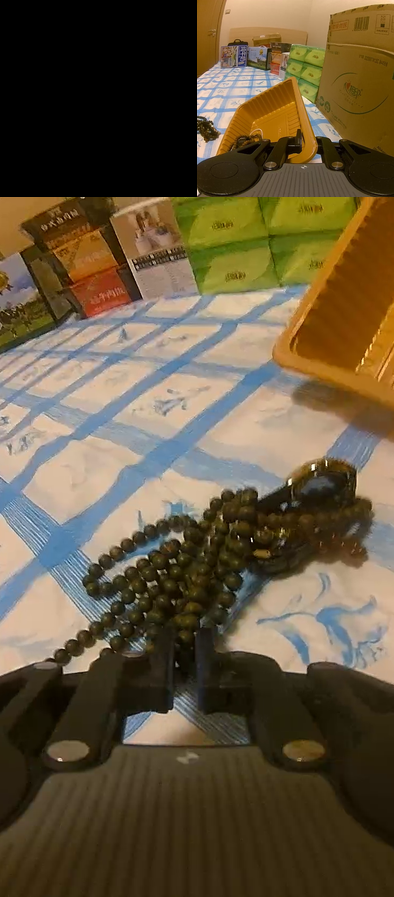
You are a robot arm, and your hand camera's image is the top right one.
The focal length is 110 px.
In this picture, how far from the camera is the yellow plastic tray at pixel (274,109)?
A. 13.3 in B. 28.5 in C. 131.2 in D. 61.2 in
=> A
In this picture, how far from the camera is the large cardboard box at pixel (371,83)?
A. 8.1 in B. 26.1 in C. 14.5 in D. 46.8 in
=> A
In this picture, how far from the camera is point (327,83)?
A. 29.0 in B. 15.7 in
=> B
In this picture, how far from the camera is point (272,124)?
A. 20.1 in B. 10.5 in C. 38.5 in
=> B
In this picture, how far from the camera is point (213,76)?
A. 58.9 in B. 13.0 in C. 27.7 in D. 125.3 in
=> C
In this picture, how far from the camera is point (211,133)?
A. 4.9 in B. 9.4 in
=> B
